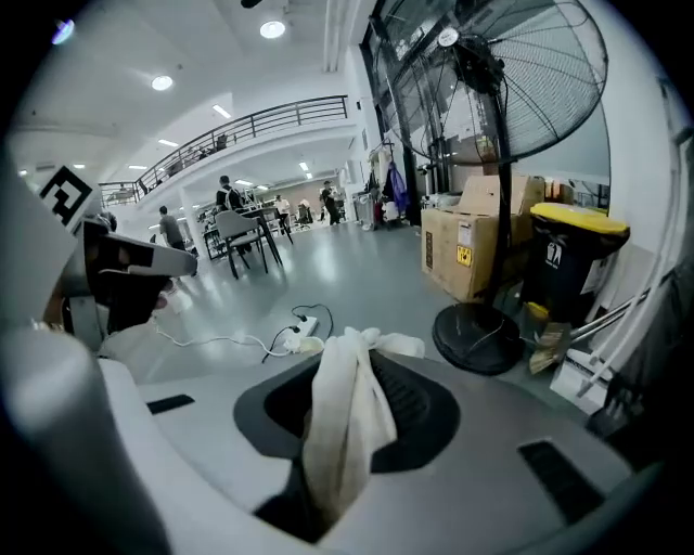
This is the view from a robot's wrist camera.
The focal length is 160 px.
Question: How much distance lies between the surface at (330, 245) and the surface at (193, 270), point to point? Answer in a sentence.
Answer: They're about 2.31 m apart.

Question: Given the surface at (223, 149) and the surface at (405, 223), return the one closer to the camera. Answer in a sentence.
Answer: The surface at (405, 223) is the nearer one.

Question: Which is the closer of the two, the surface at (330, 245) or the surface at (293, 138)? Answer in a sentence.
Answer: The surface at (330, 245) is closer to the camera.

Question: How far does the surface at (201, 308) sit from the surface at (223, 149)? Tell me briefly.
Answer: Somewhere around 5.01 m.

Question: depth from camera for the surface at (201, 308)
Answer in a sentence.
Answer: It's 1.25 m away.

